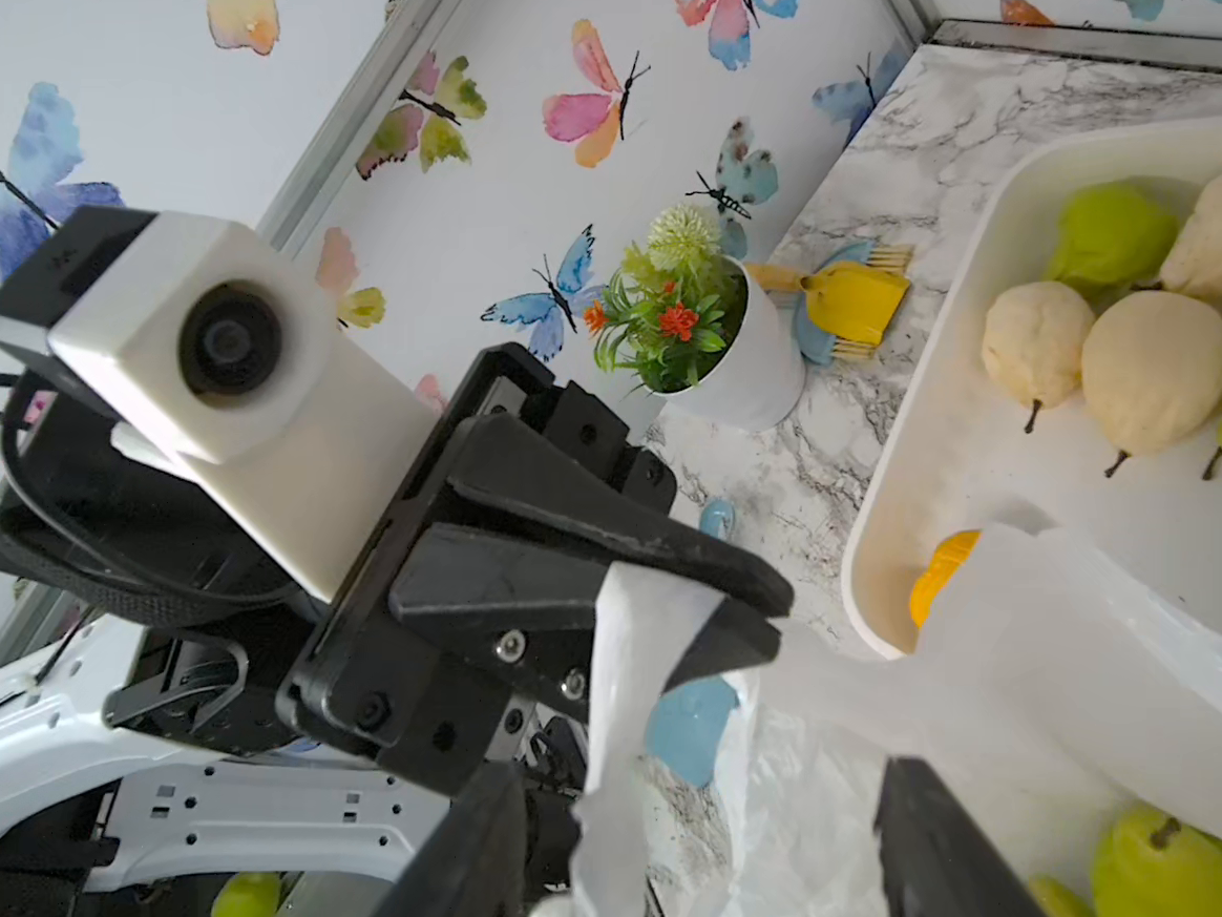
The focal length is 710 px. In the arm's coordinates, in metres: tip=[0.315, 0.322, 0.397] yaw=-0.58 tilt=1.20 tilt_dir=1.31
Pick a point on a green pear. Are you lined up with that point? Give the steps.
Green pear: at (1191, 903)
Spot straight below the gripper: (1152, 908)
Offset right in the picture ≈ 0.014 m
Offset up in the picture ≈ 0.002 m
Picture right, in the arm's axes = (cos(yaw), sin(yaw)) = (cos(-0.58), sin(-0.58)) = (0.836, -0.548)
Picture up, in the arm's axes = (-sin(yaw), cos(yaw)) = (0.548, 0.836)
Move = offset right × picture right + offset up × picture up = 0.014 × (0.836, -0.548) + 0.002 × (0.548, 0.836) = (0.013, -0.006) m
New position = tip + move = (0.315, 0.322) + (0.013, -0.006) = (0.328, 0.316) m
Length of the move = √(0.013² + (-0.006)²) = 0.014 m
Lined up (within 0.02 m)? 0.014 < 0.02, so yes
